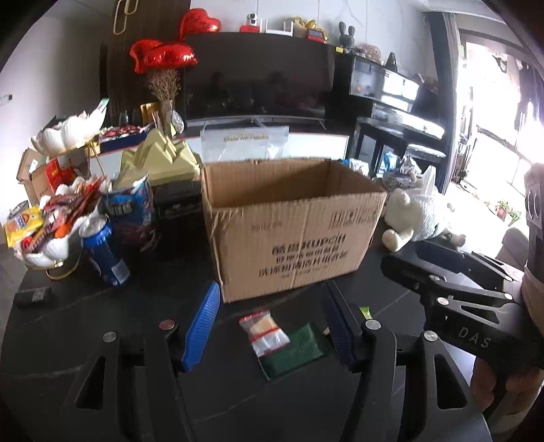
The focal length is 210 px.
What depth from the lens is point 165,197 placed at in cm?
34.6

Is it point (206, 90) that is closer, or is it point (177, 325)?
point (177, 325)

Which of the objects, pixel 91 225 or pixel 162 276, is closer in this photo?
pixel 91 225

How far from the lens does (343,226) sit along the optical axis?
0.833 ft

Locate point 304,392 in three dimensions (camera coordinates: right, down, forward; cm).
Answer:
(4.1, 18.9, 18.9)

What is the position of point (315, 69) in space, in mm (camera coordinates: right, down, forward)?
(372, -1312, 1287)

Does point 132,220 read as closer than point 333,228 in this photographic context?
No

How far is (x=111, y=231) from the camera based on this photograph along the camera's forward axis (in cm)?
24.9

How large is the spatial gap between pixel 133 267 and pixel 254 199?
25.5cm

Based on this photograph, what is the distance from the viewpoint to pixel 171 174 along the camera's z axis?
39.4 cm

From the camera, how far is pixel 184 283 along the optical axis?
0.996 ft

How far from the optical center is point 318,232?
0.805 ft

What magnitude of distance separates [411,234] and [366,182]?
0.698ft

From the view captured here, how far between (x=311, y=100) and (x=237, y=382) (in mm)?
1844

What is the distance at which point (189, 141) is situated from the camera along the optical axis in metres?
1.191

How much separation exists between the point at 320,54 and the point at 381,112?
0.683 meters

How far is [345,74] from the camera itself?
1278 millimetres

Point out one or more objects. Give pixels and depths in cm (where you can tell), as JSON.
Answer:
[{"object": "dark green packet", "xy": [294, 350], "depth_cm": 22.3}, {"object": "open cardboard box", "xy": [292, 224], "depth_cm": 22.5}, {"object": "clear red-trimmed packet", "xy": [264, 332]}, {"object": "blue can", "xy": [102, 252], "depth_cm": 23.2}, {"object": "blue snack tube", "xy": [133, 211], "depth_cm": 28.8}]
